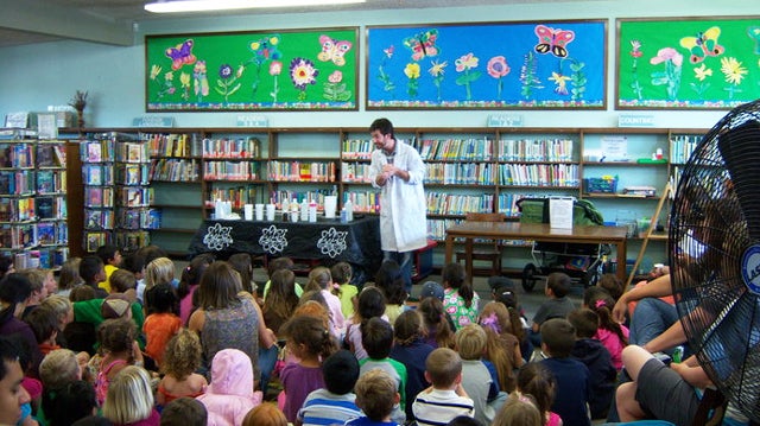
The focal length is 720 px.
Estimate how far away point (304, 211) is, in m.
7.164
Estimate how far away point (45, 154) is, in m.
7.645
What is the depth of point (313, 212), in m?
7.152
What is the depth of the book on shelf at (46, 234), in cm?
764.1
